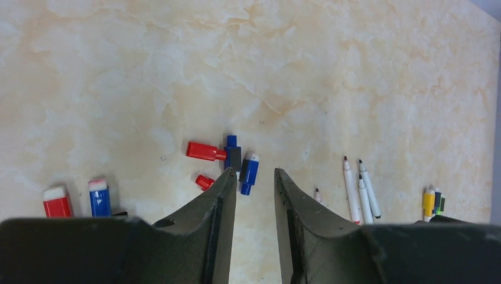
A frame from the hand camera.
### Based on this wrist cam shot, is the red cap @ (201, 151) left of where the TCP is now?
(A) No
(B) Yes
B

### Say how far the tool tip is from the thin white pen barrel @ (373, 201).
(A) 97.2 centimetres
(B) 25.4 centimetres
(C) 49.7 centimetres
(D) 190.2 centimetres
B

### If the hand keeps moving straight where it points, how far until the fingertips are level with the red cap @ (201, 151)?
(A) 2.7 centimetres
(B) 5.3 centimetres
B

